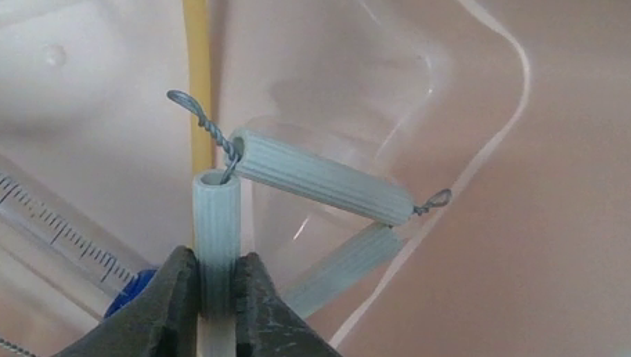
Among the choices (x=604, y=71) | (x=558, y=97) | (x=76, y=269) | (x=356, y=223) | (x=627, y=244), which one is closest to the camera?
(x=627, y=244)

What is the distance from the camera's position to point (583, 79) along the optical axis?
0.566 ft

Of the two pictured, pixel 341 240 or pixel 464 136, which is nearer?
pixel 464 136

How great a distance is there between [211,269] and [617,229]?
95mm

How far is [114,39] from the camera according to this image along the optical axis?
19.5 centimetres

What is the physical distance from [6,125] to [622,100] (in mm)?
184

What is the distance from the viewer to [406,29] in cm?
21.5

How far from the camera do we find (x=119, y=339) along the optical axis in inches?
3.36

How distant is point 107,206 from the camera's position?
20.7 cm

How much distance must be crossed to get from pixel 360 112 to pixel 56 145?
0.358 ft

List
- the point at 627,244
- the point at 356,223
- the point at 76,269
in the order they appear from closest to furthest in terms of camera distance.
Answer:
the point at 627,244 → the point at 76,269 → the point at 356,223

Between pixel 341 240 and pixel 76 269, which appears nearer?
pixel 76 269

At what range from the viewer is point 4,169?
19.4cm

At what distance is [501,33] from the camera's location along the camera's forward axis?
187 mm

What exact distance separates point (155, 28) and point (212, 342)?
0.363 ft

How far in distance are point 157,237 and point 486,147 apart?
0.386 ft

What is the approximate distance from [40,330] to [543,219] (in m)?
0.174

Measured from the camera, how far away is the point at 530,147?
185mm

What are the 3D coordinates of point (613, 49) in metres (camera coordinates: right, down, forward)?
(0.071, -0.031, 0.153)

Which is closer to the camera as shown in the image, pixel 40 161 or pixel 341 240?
pixel 40 161

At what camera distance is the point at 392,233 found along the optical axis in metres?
0.166

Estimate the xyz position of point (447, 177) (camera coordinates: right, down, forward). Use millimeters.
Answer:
(44, 0, 207)

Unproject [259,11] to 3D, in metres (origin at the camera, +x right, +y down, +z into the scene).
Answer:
(-0.020, -0.057, 0.205)
